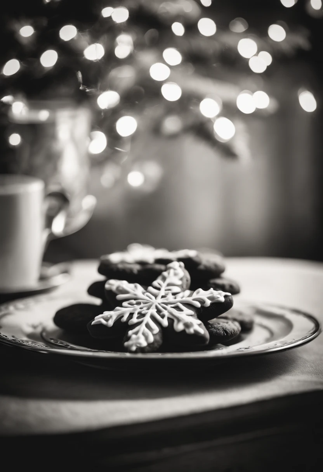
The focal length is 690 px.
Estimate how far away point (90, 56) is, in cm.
64.3
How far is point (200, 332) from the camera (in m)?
0.397
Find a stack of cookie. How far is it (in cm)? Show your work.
Location: (158, 302)
Opposite edges: (55, 314), (232, 299)
Span in the image = √((232 − 55)² + (314 − 299)²) = 178 px
Actual span ≈ 11.0 cm
Depth = focal length × actual span / span in the image = 690 × 11.0 / 178 = 42.6 cm
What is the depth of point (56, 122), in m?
0.669
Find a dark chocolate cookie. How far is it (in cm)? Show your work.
Location: (156, 264)
Opposite edges: (99, 264), (223, 264)
Span in the image = 223 − 99 = 124 px
Actual span ≈ 8.3 cm
Depth = focal length × actual span / span in the image = 690 × 8.3 / 124 = 46.2 cm
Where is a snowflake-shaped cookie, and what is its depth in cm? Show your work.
Location: (159, 308)
Opposite edges: (89, 323), (230, 294)
Span in the image = √((230 − 89)² + (323 − 294)²) = 144 px
Actual span ≈ 8.7 cm
Depth = focal length × actual span / span in the image = 690 × 8.7 / 144 = 41.7 cm
